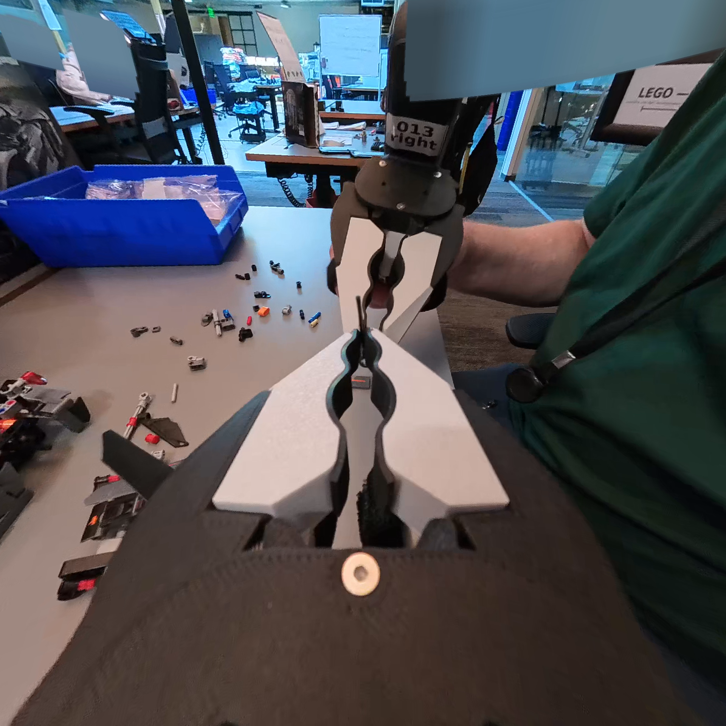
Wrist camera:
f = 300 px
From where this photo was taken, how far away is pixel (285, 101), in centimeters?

168.0cm

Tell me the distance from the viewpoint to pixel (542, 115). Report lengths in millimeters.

3594mm

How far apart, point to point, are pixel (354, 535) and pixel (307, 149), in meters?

1.919m

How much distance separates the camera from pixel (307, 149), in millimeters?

1630mm

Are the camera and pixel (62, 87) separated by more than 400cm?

no

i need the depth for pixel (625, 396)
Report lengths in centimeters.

21.1cm

